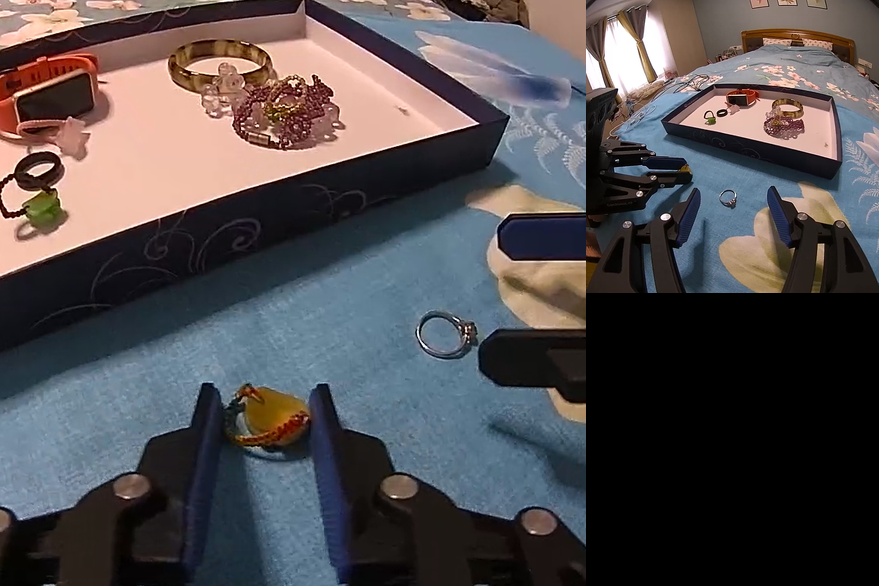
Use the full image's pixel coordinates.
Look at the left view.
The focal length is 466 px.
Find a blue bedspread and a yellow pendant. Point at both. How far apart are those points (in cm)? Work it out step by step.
Blue bedspread: pixel (30, 504), depth ≈ 10.4 cm
Yellow pendant: pixel (270, 417), depth ≈ 12.4 cm
Offset across the image ≈ 6.9 cm
Depth offset = 12.4 − 10.4 = 2.0 cm
Distance = √(offset across the image² + depth offset²) = √(6.9² + 2.0²) = 7.2 cm
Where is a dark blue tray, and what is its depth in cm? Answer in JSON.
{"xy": [183, 257], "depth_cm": 14.8}
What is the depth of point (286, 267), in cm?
16.5
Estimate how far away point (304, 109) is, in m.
0.215
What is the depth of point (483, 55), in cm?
34.0
